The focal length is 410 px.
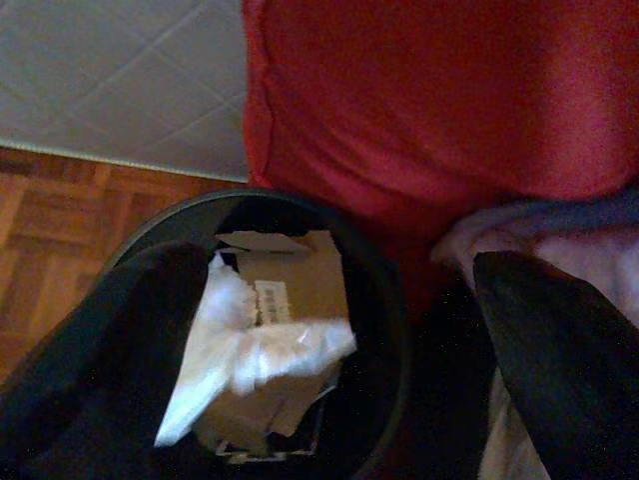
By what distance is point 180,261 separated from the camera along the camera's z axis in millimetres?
88

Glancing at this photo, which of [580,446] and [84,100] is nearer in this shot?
[580,446]

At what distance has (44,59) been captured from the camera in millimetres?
459

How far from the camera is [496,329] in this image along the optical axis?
0.301ft

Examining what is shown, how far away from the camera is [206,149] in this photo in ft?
2.04

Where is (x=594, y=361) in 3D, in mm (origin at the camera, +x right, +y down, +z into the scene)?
(45, 20, 64)

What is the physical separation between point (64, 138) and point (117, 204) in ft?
0.42

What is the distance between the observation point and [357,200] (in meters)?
0.37

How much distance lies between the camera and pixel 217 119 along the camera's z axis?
1.768ft

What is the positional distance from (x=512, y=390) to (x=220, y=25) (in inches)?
16.32

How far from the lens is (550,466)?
0.07m

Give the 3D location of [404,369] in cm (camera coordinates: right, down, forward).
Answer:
(7.6, 11.8, 35.9)

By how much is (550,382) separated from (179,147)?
0.63m

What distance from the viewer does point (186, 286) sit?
89 mm

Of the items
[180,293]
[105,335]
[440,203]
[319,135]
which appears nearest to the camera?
[105,335]

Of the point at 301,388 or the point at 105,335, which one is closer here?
the point at 105,335

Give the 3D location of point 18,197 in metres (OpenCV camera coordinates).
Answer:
(-0.506, -0.069, 0.664)

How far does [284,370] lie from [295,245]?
130 millimetres

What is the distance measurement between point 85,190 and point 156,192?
118 millimetres

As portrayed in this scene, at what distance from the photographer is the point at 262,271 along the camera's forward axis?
1.599 ft

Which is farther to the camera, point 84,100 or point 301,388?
point 84,100

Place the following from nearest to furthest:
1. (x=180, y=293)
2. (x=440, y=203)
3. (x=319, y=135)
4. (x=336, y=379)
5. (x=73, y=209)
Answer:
(x=180, y=293)
(x=319, y=135)
(x=440, y=203)
(x=336, y=379)
(x=73, y=209)

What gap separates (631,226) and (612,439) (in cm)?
29.8
